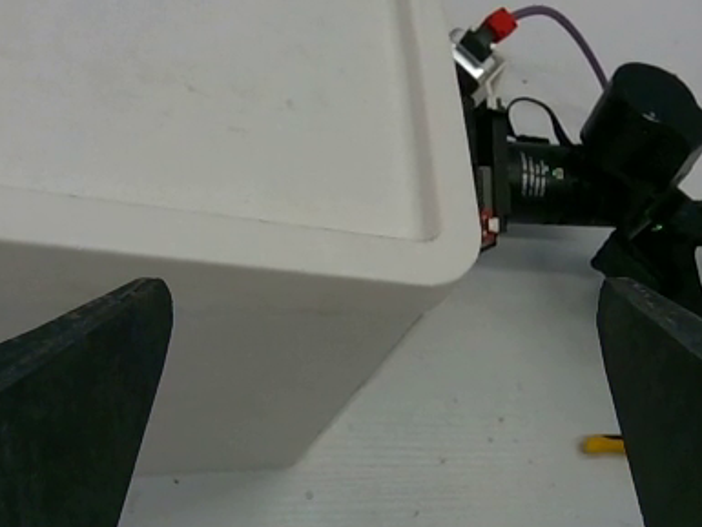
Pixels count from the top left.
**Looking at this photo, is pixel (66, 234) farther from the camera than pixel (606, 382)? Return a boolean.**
false

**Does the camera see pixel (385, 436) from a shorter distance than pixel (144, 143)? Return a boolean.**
false

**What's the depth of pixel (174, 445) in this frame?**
The camera is separated from pixel (174, 445) by 13.9 inches.

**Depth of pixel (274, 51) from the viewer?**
Relative to the camera, pixel (274, 51) sits at a depth of 9.8 inches.

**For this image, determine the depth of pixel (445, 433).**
Pixel (445, 433) appears at a camera distance of 17.9 inches.

